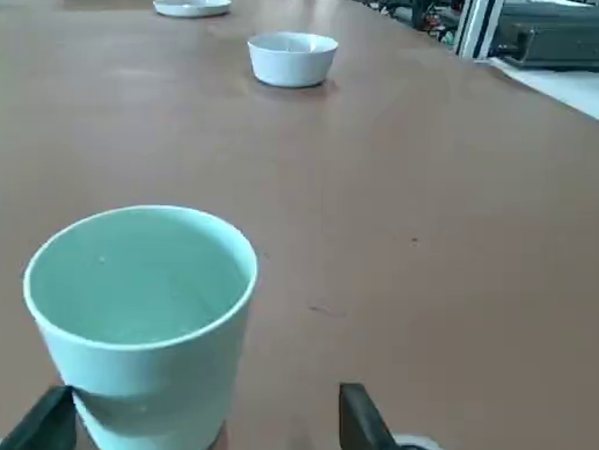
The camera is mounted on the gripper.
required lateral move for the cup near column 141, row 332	Left
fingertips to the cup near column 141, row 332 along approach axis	44 millimetres
